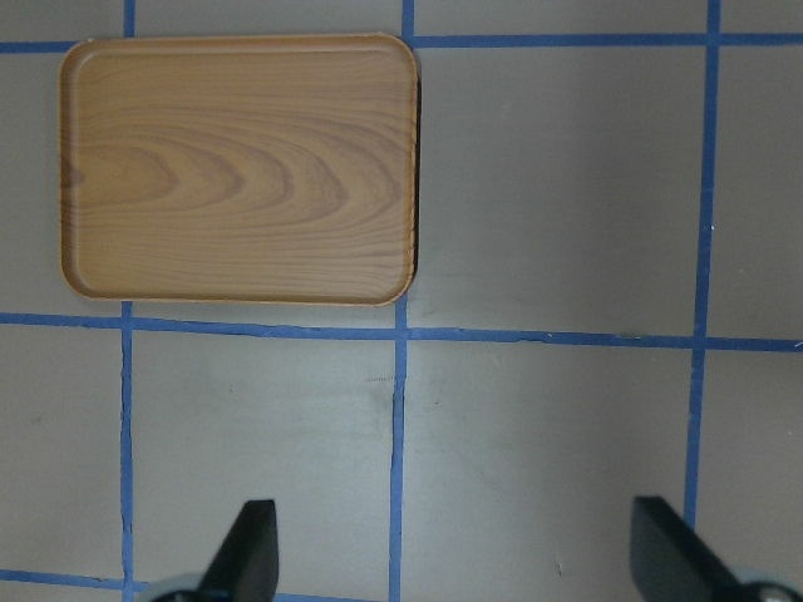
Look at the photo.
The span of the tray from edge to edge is 31.0 cm.
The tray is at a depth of 49.4 cm.
